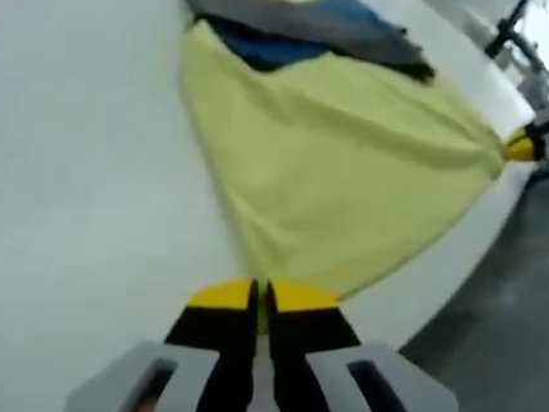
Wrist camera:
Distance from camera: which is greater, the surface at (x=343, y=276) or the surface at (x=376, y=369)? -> surface at (x=343, y=276)
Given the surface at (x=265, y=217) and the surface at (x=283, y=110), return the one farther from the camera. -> surface at (x=283, y=110)
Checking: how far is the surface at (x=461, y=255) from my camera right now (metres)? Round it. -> 0.18
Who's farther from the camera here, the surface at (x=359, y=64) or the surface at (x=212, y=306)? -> surface at (x=359, y=64)
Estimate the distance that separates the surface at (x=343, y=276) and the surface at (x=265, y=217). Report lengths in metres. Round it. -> 0.05
